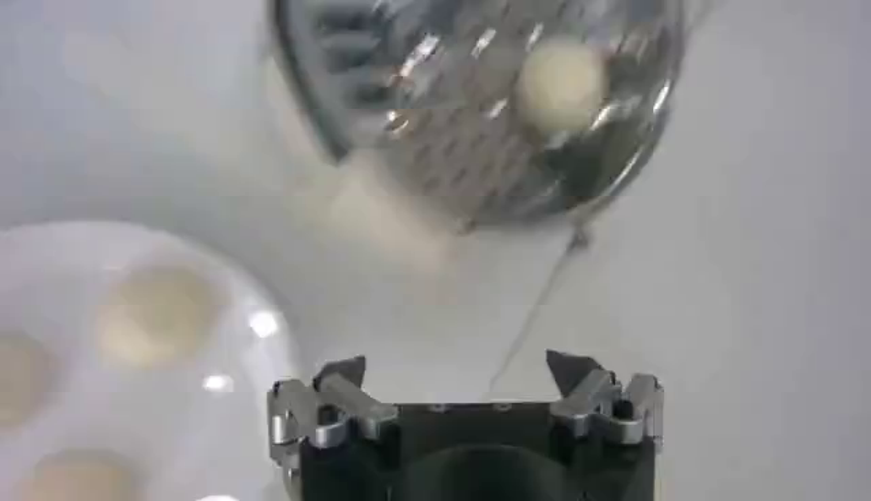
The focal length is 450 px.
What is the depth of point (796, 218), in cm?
74.7
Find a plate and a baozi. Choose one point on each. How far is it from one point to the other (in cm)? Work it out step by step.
Plate: at (80, 257), depth: about 33.9 cm
Baozi: at (561, 79), depth: about 33.4 cm
Offset in the image plane: about 39.3 cm
Depth offset = 33.9 - 33.4 = 0.5 cm
Straight-line distance = sqrt(offset in the image plane^2 + depth offset^2) = sqrt(39.3^2 + 0.5^2) = 39.3 cm
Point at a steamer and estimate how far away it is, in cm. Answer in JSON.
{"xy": [449, 124], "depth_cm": 33.3}
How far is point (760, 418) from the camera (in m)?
0.775
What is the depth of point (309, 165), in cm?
42.7
